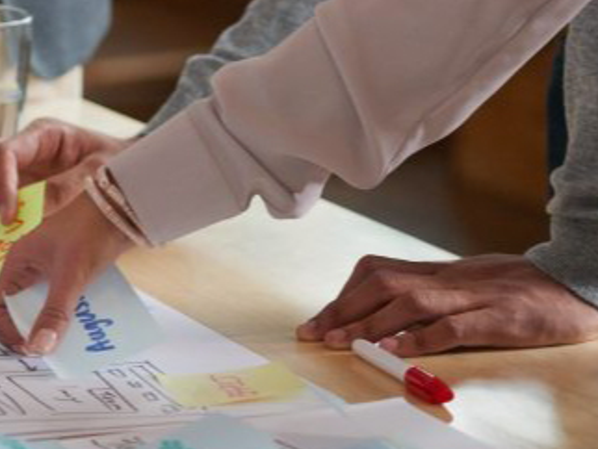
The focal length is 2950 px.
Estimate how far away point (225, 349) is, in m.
1.980
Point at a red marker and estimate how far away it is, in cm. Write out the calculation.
Location: (405, 373)
Endpoints: (351, 342), (450, 399)
Apparent size = √((450 - 351)² + (399 - 342)²) = 114 px
Real size ≈ 7.4 cm
Depth = focal length · real size / apparent size = 2950 · 7.4 / 114 = 191.5 cm
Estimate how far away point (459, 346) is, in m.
2.018
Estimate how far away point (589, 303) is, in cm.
207.9
